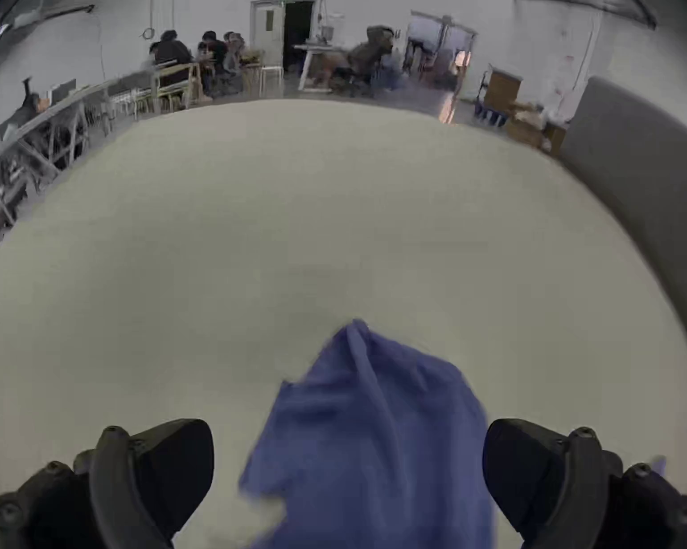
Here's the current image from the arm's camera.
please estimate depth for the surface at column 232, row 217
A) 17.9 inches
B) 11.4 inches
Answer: B)
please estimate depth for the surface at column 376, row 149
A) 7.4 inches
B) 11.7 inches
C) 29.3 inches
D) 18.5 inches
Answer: D)
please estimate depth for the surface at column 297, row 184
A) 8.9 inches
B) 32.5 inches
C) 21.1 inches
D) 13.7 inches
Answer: D)
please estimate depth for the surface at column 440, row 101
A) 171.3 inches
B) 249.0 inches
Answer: A)
